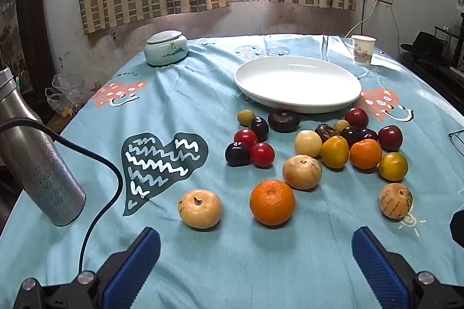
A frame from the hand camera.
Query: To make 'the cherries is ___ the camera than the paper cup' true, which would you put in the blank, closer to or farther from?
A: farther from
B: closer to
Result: B: closer to
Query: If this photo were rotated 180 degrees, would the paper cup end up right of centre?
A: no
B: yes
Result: A: no
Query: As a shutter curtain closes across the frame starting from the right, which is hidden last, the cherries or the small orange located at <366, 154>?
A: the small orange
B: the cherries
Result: B: the cherries
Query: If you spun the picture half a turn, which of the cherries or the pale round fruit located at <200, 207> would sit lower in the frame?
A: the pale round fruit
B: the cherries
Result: B: the cherries
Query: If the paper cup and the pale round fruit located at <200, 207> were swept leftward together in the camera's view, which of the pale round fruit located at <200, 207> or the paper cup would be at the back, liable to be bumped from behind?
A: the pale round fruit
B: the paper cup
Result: B: the paper cup
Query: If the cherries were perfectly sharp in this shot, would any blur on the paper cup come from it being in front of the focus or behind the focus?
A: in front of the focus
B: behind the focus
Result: B: behind the focus
